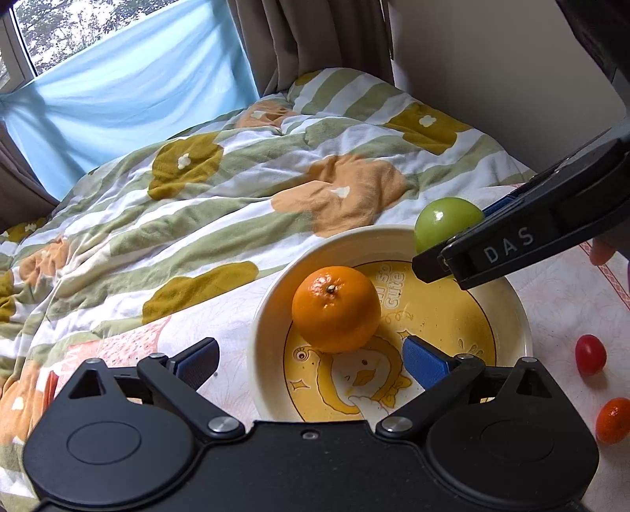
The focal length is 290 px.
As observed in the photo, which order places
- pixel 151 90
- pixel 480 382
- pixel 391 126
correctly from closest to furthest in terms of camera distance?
pixel 480 382 < pixel 391 126 < pixel 151 90

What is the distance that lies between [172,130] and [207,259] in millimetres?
956

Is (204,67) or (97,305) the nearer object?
(97,305)

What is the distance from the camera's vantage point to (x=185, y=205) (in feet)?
2.174

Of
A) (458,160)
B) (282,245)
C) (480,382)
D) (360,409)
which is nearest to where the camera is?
(480,382)

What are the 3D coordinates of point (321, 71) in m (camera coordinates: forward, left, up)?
(0.882, -0.041, 0.734)

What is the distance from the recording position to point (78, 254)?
0.662 meters

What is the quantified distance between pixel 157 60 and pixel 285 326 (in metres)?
1.330

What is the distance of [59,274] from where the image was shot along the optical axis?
0.629m

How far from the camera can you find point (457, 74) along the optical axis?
0.777 m

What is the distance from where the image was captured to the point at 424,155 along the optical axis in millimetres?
630

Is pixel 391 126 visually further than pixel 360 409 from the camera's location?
Yes

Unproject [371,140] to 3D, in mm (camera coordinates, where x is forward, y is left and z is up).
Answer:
(657, -151, 327)

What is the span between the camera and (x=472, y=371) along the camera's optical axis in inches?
3.36

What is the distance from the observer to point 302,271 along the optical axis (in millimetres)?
235

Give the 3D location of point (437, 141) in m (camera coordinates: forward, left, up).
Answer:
(0.659, -0.332, 0.345)

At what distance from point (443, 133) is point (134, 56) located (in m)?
1.248

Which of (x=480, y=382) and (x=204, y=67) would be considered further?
(x=204, y=67)

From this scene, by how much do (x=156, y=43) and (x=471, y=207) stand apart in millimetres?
1372

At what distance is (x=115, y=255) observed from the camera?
0.611m

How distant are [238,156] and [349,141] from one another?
280 millimetres

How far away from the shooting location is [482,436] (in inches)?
2.01

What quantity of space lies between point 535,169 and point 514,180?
1.183ft
